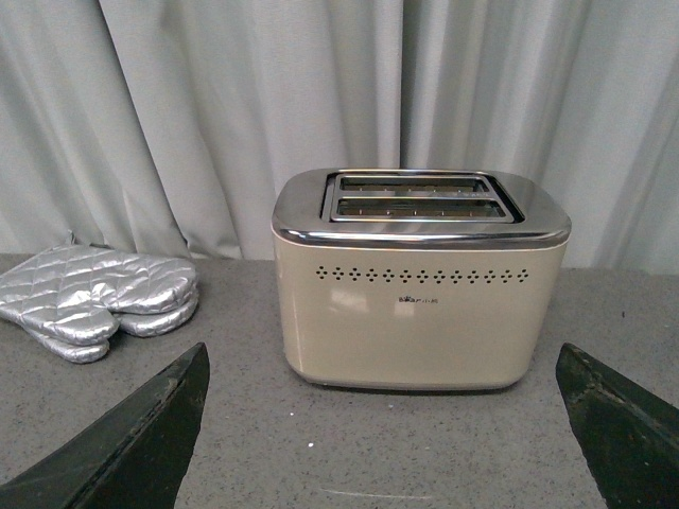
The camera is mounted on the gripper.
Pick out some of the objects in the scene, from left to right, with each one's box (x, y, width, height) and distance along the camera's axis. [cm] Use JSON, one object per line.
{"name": "white curtain", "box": [0, 0, 679, 274], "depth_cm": 51.3}
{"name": "silver oven mitt", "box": [0, 245, 197, 111], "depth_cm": 50.0}
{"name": "silver oven mitt", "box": [24, 329, 85, 35], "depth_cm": 44.8}
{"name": "cream toaster", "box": [272, 169, 299, 221], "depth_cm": 34.0}

